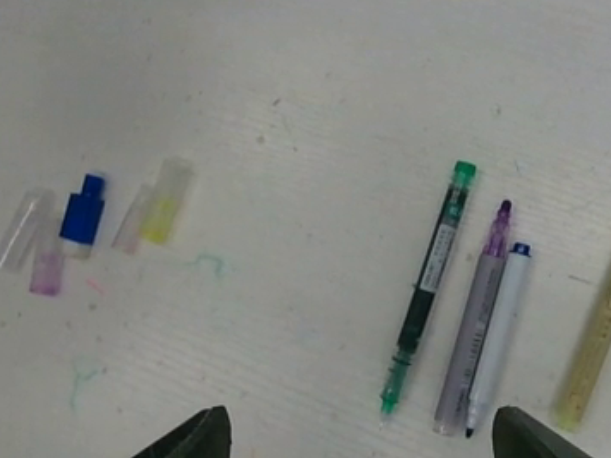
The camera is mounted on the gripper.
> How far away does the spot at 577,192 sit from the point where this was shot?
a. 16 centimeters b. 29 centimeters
b
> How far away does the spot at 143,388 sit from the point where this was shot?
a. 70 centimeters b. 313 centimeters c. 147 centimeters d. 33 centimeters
d
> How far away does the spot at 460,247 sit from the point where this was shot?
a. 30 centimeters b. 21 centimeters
a
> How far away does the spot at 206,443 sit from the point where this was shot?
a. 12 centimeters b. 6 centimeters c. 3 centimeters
a
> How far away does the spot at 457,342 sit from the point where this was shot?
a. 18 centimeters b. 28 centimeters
b
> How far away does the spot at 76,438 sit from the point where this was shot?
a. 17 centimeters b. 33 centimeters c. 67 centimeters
b
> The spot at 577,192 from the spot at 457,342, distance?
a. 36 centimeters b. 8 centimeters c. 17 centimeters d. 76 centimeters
b
